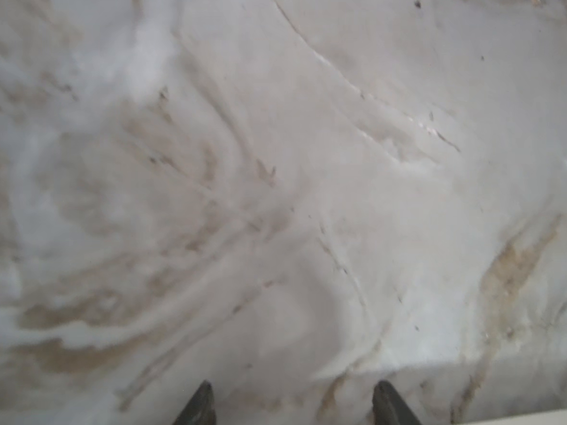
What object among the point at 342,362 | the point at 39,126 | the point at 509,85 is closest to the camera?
the point at 39,126

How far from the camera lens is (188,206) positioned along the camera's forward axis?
9.7 cm

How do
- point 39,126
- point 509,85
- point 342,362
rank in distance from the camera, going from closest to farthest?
point 39,126
point 342,362
point 509,85

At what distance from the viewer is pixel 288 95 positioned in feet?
0.352

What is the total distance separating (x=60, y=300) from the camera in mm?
87

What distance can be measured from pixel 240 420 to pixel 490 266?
0.373ft

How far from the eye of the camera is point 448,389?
0.126m

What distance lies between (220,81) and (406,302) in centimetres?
9.8

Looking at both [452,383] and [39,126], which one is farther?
[452,383]

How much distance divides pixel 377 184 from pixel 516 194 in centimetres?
7.2

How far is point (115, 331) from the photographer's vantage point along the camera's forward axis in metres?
0.091

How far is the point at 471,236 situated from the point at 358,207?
0.054 meters

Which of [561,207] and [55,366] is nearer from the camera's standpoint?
[55,366]

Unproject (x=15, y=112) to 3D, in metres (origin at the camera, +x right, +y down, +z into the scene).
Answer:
(-0.068, -0.024, 0.085)

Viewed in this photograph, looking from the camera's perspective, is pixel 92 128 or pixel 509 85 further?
pixel 509 85

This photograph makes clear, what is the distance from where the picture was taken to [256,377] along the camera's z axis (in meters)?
0.103

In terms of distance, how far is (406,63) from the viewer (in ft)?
0.400

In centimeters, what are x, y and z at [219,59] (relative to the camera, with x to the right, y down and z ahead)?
(-2.0, -4.4, 10.1)

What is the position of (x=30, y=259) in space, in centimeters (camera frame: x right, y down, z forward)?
(-6.5, 1.1, 8.5)

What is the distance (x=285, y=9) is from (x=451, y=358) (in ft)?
0.447

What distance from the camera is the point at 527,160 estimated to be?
0.464 feet

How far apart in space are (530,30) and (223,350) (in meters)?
0.179

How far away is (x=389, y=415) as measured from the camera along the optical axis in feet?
0.253
